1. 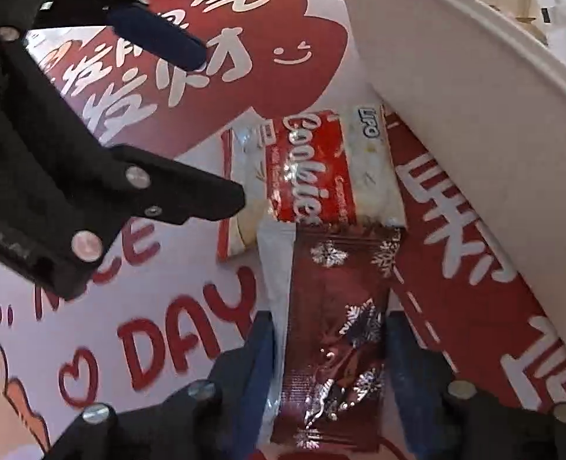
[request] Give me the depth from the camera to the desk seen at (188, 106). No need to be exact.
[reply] approximately 207 mm
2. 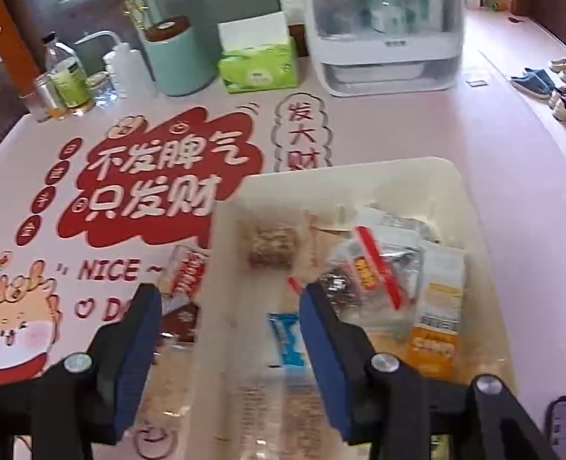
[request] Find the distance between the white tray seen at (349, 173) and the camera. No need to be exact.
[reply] approximately 362 mm
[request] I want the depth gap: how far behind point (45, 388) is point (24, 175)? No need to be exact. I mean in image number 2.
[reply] approximately 525 mm
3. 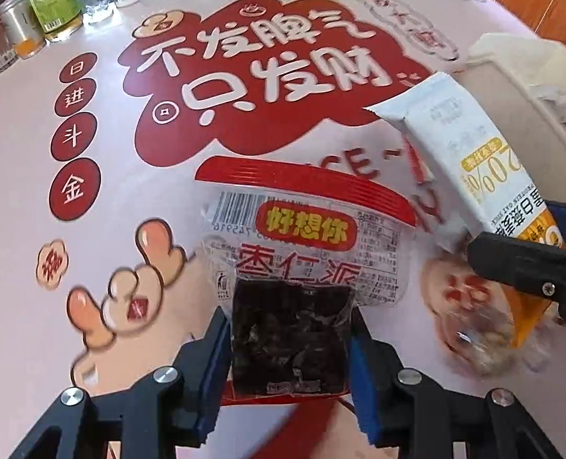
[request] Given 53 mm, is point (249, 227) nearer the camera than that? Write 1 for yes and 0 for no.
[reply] 0
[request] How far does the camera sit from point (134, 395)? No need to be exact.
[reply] approximately 65 mm
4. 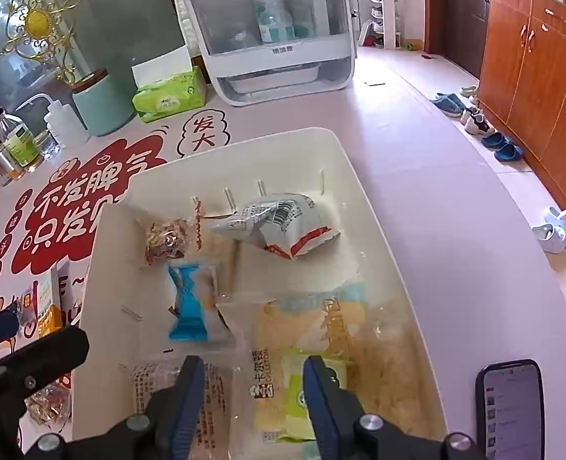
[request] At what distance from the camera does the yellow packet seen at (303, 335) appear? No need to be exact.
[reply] approximately 222 mm
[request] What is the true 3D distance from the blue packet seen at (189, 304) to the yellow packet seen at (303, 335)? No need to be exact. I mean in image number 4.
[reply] approximately 105 mm
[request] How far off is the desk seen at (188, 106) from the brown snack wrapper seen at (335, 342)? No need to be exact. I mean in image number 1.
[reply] approximately 165 mm
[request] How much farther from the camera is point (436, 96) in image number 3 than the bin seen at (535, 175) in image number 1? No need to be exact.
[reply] 37 mm
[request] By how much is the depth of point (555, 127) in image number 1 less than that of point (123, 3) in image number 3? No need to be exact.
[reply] 299 mm
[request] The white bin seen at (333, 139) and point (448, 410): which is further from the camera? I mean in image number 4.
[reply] the white bin seen at (333, 139)
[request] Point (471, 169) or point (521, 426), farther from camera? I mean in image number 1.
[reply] point (471, 169)
